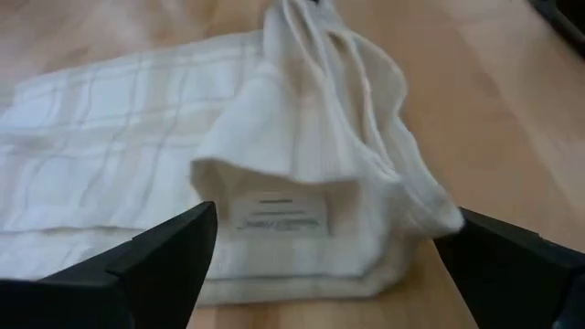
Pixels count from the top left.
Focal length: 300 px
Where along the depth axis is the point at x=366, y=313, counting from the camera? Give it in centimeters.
That's 10.6 cm.

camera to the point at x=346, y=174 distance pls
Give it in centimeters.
It's roughly 11.3 cm from the lens.

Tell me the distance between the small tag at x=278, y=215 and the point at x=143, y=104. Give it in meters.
About 0.138 m apart.

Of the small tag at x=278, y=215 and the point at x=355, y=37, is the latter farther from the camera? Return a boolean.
True

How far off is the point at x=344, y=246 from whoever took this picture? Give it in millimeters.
About 117 mm from the camera.

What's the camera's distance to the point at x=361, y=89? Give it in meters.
I'd say 0.139 m.

